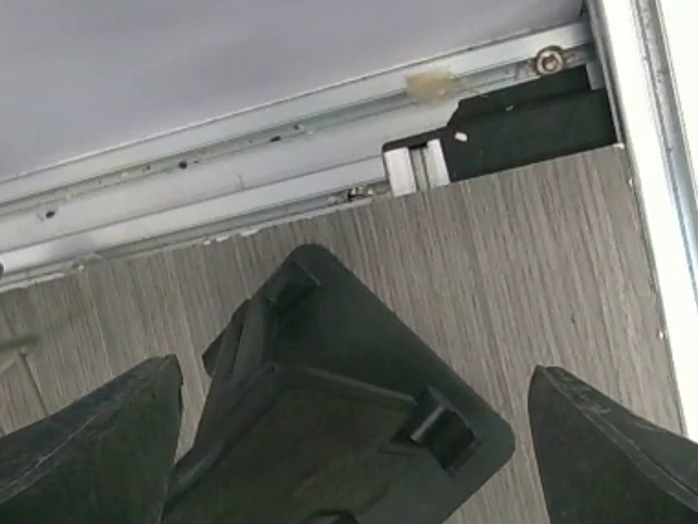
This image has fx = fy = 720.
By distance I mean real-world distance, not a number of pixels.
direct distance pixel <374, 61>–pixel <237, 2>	9.3 centimeters
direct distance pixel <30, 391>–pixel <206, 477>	18.2 centimeters
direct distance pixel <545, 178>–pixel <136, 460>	19.2 centimeters
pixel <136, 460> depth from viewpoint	12.2 centimeters
